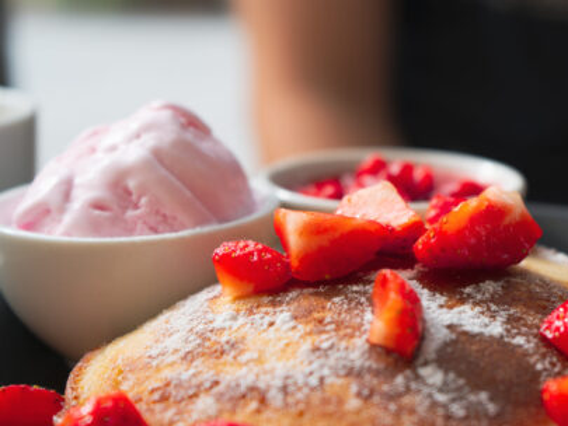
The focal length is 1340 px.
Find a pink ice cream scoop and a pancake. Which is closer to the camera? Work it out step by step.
Pink ice cream scoop: at (136, 181), depth ≈ 36.3 cm
Pancake: at (365, 387), depth ≈ 29.2 cm
Depths: 29.2 < 36.3
Answer: pancake
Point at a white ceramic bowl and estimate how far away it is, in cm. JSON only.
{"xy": [354, 156], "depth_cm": 49.7}
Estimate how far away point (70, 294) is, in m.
0.362
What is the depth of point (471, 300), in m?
0.315
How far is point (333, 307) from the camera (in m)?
0.313
